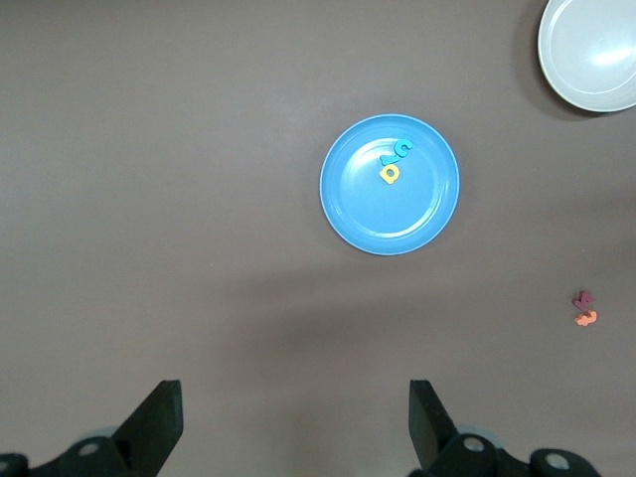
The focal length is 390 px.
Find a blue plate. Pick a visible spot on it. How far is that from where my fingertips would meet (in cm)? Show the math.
Where the fingertips would meet: pixel (296, 388), depth ≈ 16.4 cm
Blue plate: pixel (390, 176), depth ≈ 55.2 cm
Ahead = object depth − fingertip depth = 55.2 − 16.4 = 38.8 cm
Right of the fingertips ≈ 10.9 cm
Down from the fingertips ≈ -15.7 cm
Total distance = √(ahead² + right² + down²) = √(38.8² + 10.9² + (-15.7)²) = 43.3 cm
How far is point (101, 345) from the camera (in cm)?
59.9
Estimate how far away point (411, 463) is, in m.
0.628
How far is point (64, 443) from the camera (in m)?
0.622
